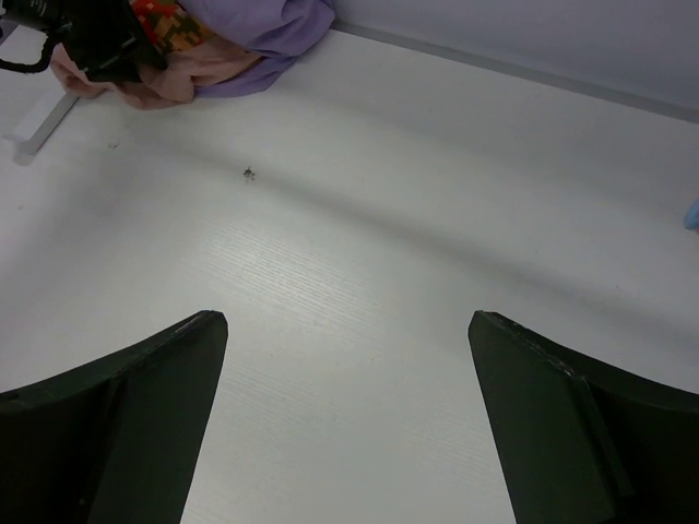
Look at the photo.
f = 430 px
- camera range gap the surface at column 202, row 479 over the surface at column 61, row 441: 34.0 centimeters
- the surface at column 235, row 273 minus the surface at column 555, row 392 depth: 39.5 centimeters
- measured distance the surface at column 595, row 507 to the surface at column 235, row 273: 44.2 centimeters
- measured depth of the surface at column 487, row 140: 52.2 centimeters
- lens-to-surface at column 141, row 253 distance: 50.3 centimeters
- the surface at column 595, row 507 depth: 7.5 centimeters
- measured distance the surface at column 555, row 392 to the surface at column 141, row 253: 50.3 centimeters
